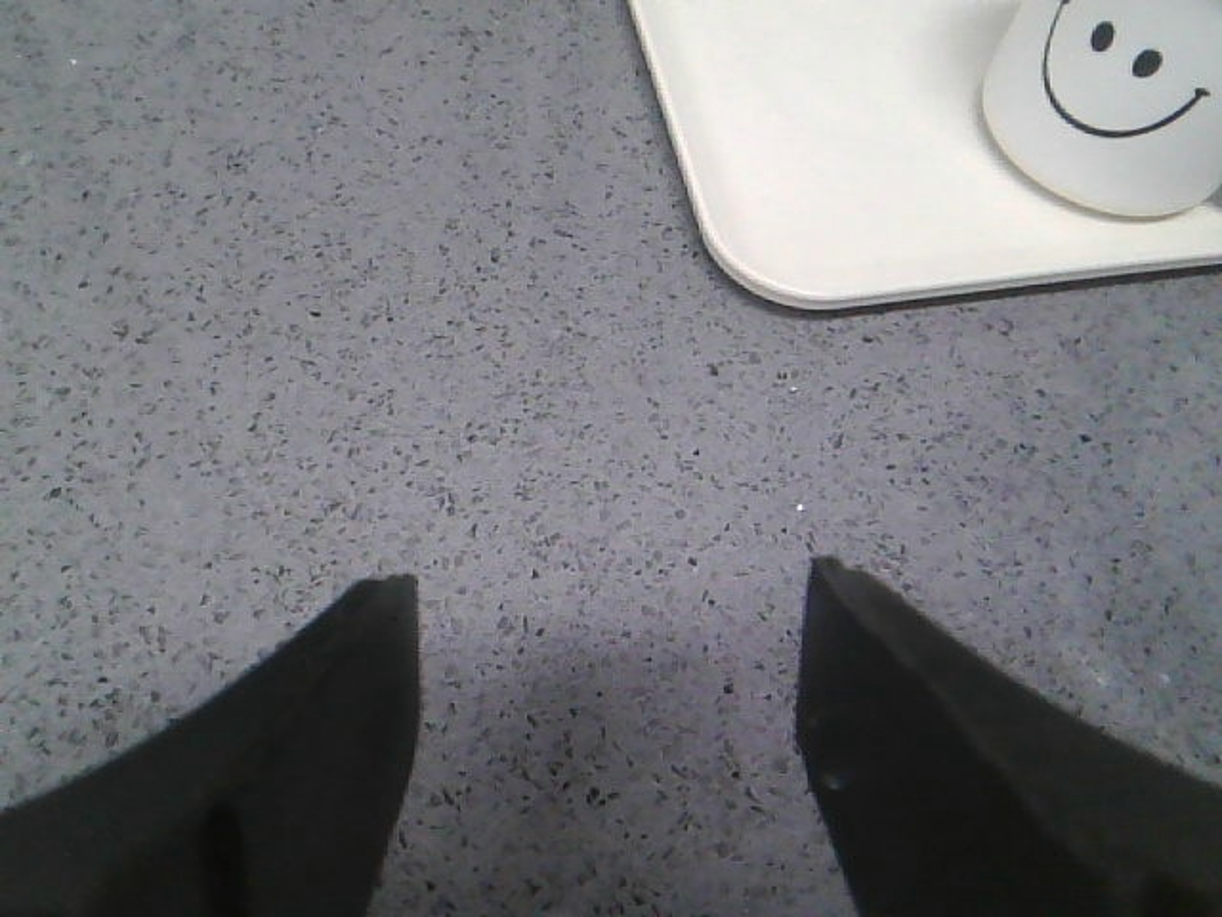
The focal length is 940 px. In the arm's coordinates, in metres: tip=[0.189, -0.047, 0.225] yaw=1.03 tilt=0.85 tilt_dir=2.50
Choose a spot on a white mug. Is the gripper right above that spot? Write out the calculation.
White mug: at (1100, 86)
Where the gripper would land: (533, 794)
Gap right in the picture ≈ 0.152 m
Gap up in the picture ≈ 0.197 m
Picture right, in the arm's axes = (cos(yaw), sin(yaw)) = (cos(1.03), sin(1.03)) = (0.515, 0.857)
Picture up, in the arm's axes = (-sin(yaw), cos(yaw)) = (-0.857, 0.515)
Move = gap right × picture right + gap up × picture up = 0.152 × (0.515, 0.857) + 0.197 × (-0.857, 0.515) = (-0.091, 0.232) m
Target = tip + move = (0.189, -0.047) + (-0.091, 0.232) = (0.098, 0.185) m
Length of the move = √((-0.091)² + 0.232²) = 0.249 m
Lined up (within 0.02 m)? 0.249 ≥ 0.02, so no
